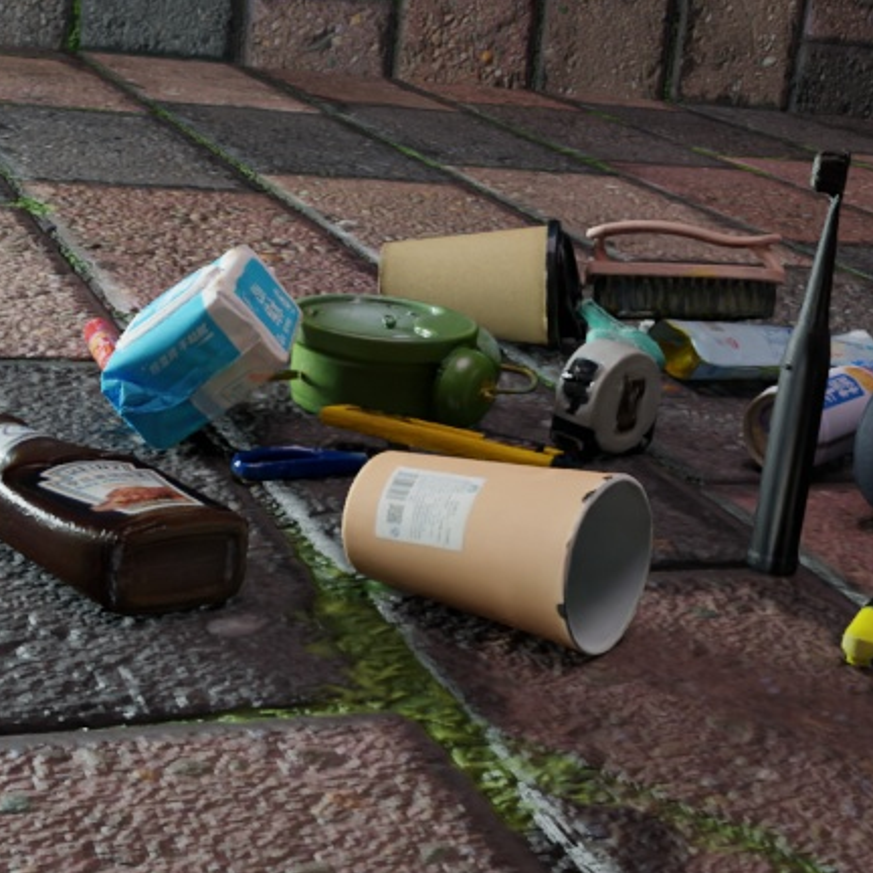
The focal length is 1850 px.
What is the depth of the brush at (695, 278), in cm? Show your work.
Opposite edges: (580, 268), (786, 272)
True size across the line of sight ≈ 14.9 cm
Size in the image = √((786 - 580)² + (272 - 268)²) = 206 px
Distance from the camera = focal length · true size / size in the image = 1850 · 14.9 / 206 = 133.8 cm
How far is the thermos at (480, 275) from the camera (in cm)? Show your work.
Opposite edges: (380, 291), (577, 264)
True size across the line of sight ≈ 14.1 cm
Size in the image = √((577 - 380)² + (291 - 264)²) = 199 px
Distance from the camera = focal length · true size / size in the image = 1850 · 14.1 / 199 = 131.1 cm
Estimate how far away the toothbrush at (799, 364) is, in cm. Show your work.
Opposite edges: (840, 152), (770, 573)
True size across the line of sight ≈ 20.8 cm
Size in the image = √((840 - 770)² + (573 - 152)²) = 427 px
Distance from the camera = focal length · true size / size in the image = 1850 · 20.8 / 427 = 90.1 cm
